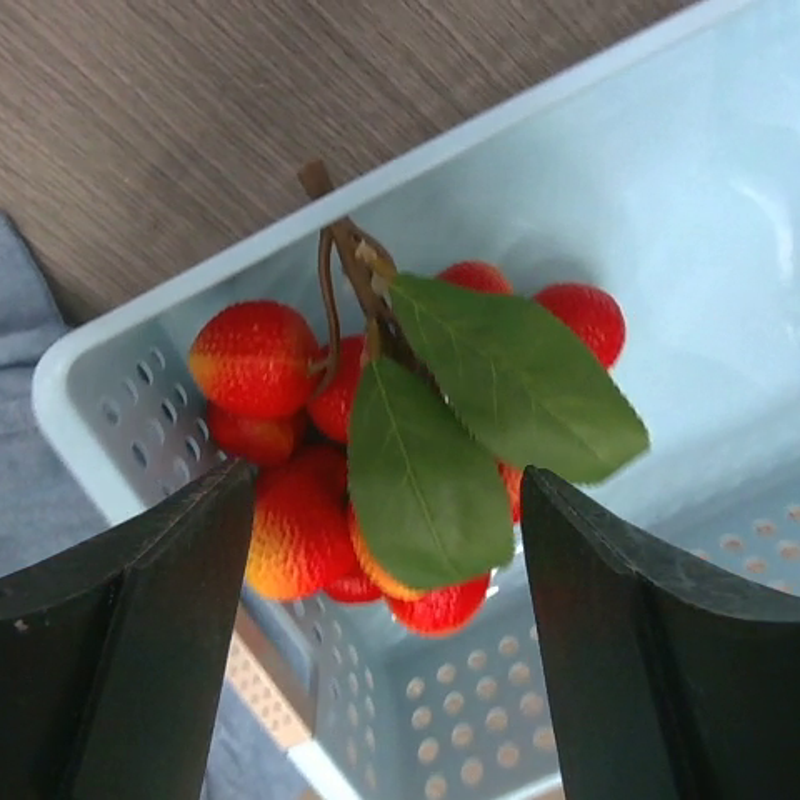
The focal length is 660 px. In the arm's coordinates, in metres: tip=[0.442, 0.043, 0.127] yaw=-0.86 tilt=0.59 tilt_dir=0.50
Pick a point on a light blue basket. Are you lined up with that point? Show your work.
Light blue basket: pixel (724, 170)
Going straight down, the gripper lands at: (373, 444)
Error right in the picture ≈ 0.138 m
Error up in the picture ≈ 0.073 m
Picture right, in the arm's axes = (cos(yaw), sin(yaw)) = (cos(-0.86), sin(-0.86)) = (0.652, -0.758)
Picture up, in the arm's axes = (-sin(yaw), cos(yaw)) = (0.758, 0.652)
Move = error right · picture right + error up · picture up = 0.138 · (0.652, -0.758) + 0.073 · (0.758, 0.652) = (0.145, -0.057) m
Target = tip + move = (0.442, 0.043) + (0.145, -0.057) = (0.587, -0.014) m
Distance to move = √(0.145² + (-0.057)²) = 0.156 m
Lined up (within 0.02 m)? 0.156 ≥ 0.02, so no
